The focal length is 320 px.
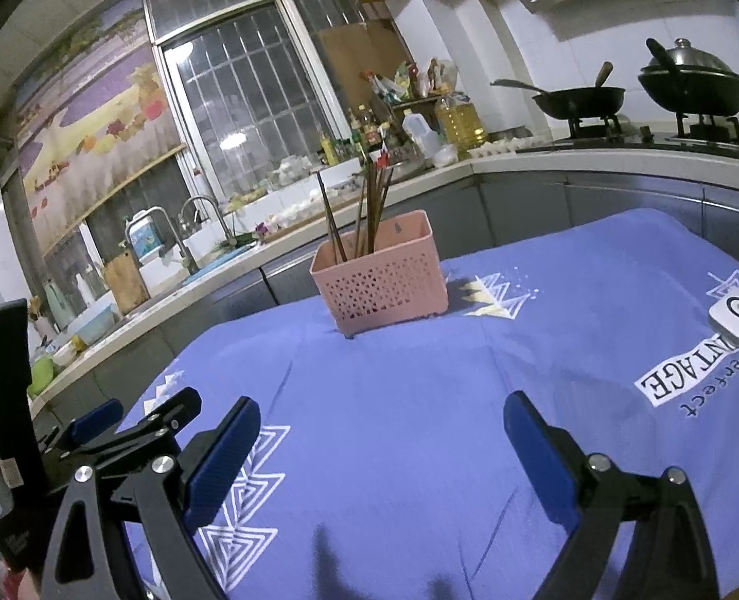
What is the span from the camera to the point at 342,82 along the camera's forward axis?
129.7 cm

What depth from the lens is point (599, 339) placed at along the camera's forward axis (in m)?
0.252

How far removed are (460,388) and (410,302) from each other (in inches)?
6.01

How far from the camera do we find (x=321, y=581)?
0.158 m

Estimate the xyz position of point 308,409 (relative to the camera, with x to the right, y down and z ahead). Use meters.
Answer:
(-0.069, 0.122, 0.334)

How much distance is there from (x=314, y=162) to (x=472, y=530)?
1479 mm

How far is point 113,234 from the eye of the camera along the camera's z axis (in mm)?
1182

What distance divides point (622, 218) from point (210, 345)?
89.1 centimetres

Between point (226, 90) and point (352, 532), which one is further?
point (226, 90)

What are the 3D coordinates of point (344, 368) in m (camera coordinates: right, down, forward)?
(-0.031, 0.083, 0.380)

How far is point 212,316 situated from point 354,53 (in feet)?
4.677

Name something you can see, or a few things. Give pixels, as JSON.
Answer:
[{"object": "chopsticks", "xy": [364, 213]}]

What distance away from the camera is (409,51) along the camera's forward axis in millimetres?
1282

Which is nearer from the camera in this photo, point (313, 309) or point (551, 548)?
point (551, 548)

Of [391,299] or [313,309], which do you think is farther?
[313,309]

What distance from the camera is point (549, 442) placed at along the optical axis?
77 mm

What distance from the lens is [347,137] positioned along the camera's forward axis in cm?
138.6

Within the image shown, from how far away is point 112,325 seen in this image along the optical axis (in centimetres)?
110.0
